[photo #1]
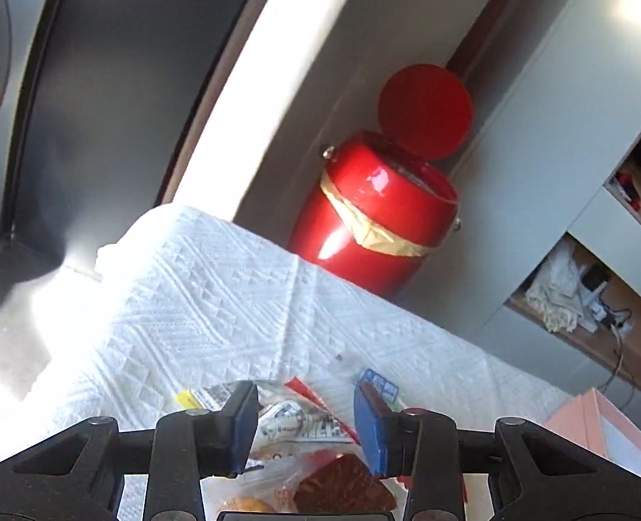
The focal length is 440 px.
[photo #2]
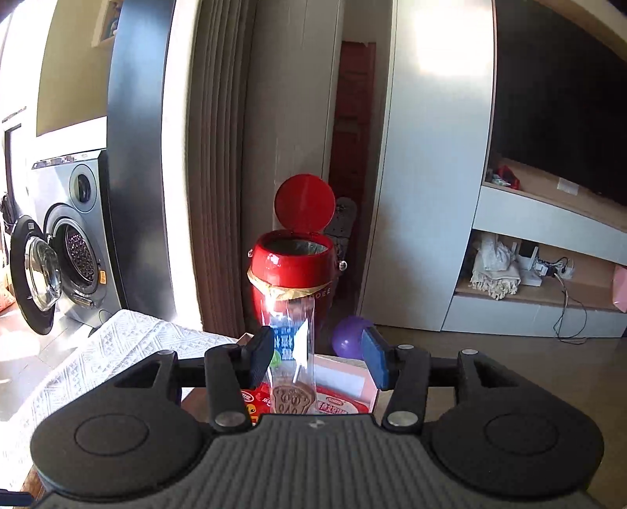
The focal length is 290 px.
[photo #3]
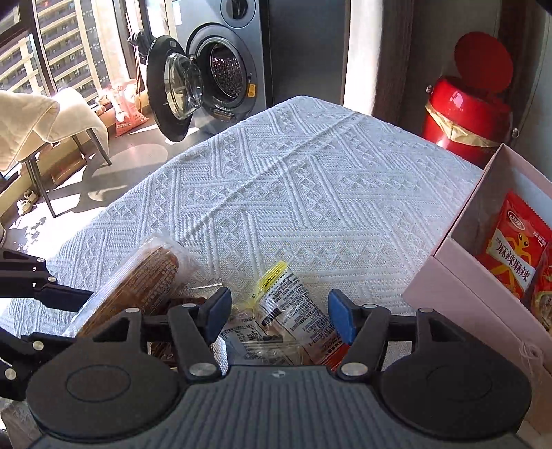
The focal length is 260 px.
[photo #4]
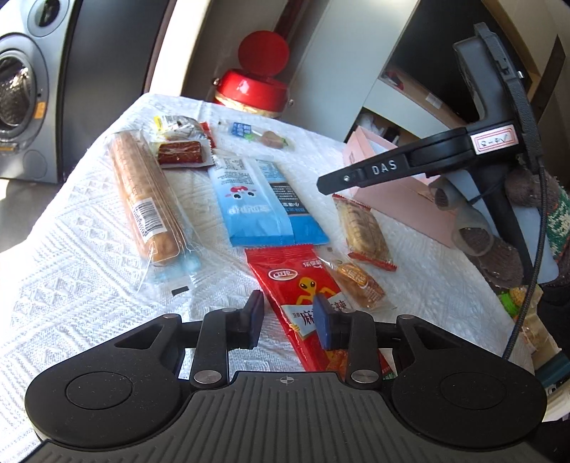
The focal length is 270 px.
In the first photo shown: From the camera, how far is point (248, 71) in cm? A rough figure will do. approx. 54 cm
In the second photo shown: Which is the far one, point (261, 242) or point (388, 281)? point (388, 281)
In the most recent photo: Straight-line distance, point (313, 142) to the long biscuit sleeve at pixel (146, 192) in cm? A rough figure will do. approx. 38 cm
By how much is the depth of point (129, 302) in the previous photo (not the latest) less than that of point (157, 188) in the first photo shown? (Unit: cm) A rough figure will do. 60 cm
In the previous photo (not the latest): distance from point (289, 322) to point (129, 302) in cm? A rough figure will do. approx. 10 cm
